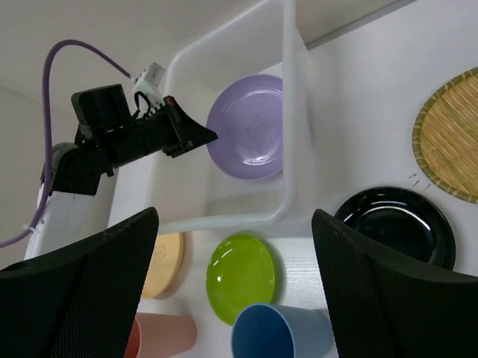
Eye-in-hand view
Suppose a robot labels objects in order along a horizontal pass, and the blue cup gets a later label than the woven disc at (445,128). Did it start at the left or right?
Right.
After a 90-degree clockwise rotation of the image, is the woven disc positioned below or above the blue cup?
Below.
